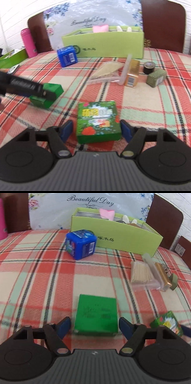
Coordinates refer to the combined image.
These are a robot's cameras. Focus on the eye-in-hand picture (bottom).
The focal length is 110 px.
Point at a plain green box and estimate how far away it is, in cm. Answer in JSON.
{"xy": [96, 313], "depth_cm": 14.5}
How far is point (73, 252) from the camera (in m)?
0.239
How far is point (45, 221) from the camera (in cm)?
34.0
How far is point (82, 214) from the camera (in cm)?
33.8
